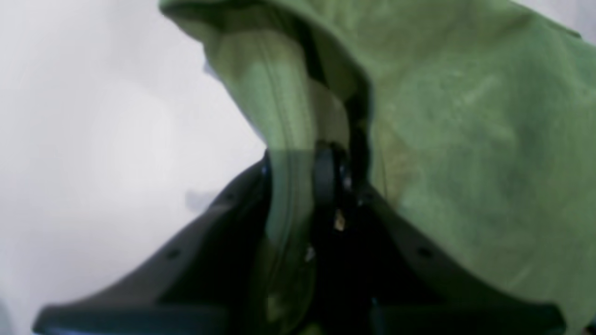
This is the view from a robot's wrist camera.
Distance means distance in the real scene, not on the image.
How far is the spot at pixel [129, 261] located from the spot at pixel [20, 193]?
It's about 58 mm.
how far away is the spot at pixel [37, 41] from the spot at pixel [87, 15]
Around 24 mm.
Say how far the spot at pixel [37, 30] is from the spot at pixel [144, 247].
103 mm
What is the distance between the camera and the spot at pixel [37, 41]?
Looks like 101 mm.
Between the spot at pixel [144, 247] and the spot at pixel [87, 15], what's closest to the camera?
The spot at pixel [87, 15] is closer.
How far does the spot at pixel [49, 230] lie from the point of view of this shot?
Around 121 mm.
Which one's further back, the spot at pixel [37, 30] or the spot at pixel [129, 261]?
The spot at pixel [129, 261] sits farther back.
